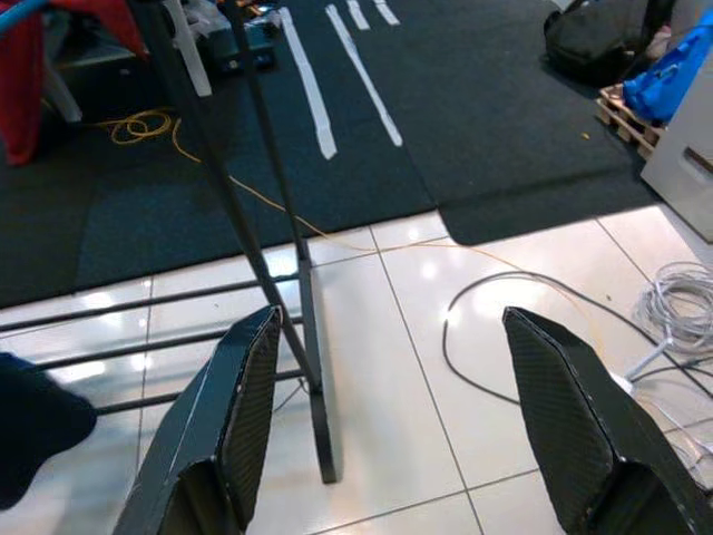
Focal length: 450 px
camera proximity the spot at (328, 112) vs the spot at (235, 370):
spot at (235, 370)
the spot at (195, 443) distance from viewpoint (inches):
2.7
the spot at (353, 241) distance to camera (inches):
44.7
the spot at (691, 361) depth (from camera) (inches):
34.4
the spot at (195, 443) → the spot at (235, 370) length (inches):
0.6
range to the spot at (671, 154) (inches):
44.3
